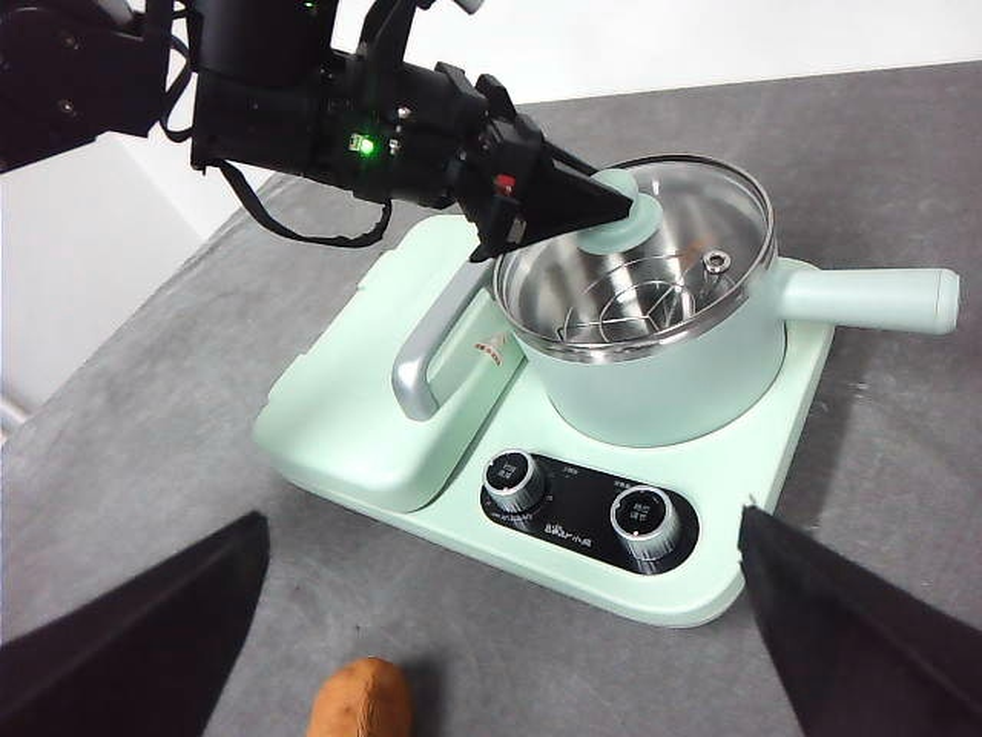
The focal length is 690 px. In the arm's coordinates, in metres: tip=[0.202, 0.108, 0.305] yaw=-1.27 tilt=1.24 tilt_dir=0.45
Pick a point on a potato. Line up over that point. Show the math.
Potato: pixel (364, 699)
Where the gripper would land: below the picture
Gap right in the picture: about -0.177 m
Gap up in the picture: about 0.086 m
Picture right, in the arm's axes = (cos(yaw), sin(yaw)) = (cos(-1.27), sin(-1.27)) = (0.296, -0.955)
Picture up, in the arm's axes = (-sin(yaw), cos(yaw)) = (0.955, 0.296)
Move = gap right * picture right + gap up * picture up = -0.177 * (0.296, -0.955) + 0.086 * (0.955, 0.296) = (0.030, 0.194) m
Goal = tip + move = (0.202, 0.108) + (0.030, 0.194) = (0.232, 0.302) m
Distance to move = sqrt(0.030^2 + 0.194^2) = 0.196 m
Already lined up (within 0.02 m)? 0.196 >= 0.02, so no
